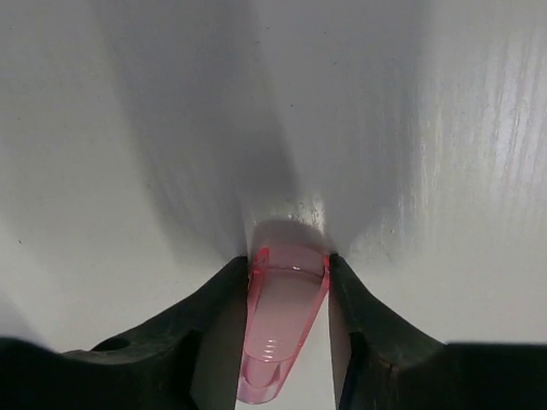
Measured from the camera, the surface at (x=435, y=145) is 12 cm away.
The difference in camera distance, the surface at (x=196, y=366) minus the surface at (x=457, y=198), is -5 cm.
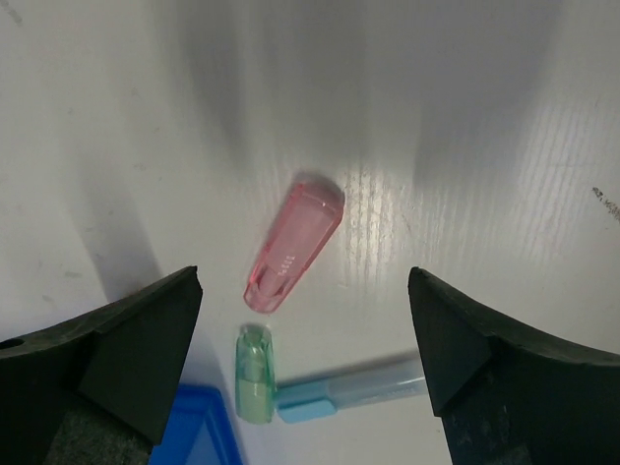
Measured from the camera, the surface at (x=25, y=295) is 27 cm away.
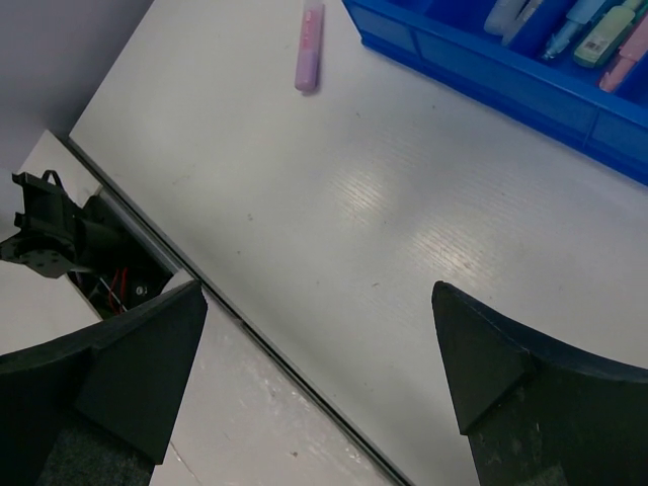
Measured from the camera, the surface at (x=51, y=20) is 57 cm away.
